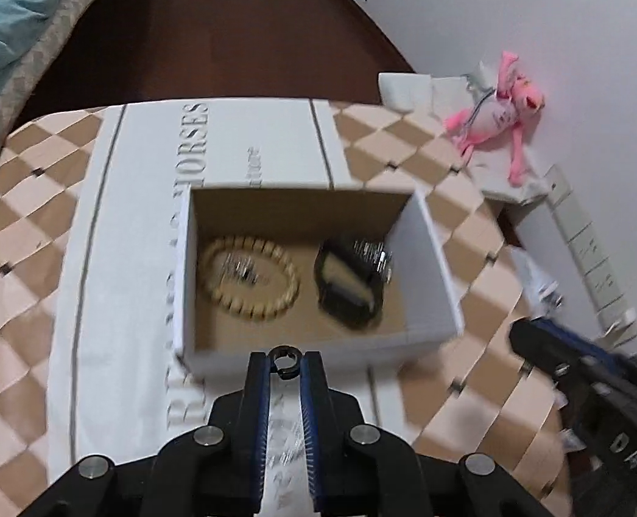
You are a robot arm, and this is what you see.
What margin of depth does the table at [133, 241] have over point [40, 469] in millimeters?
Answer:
around 111mm
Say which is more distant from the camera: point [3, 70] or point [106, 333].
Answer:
point [3, 70]
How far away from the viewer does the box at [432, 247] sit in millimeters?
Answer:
around 266mm
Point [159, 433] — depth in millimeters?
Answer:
around 222mm
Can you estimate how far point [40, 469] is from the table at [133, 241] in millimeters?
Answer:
around 206mm
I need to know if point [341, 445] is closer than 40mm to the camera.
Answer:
no
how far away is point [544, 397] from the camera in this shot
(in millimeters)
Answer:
around 297mm
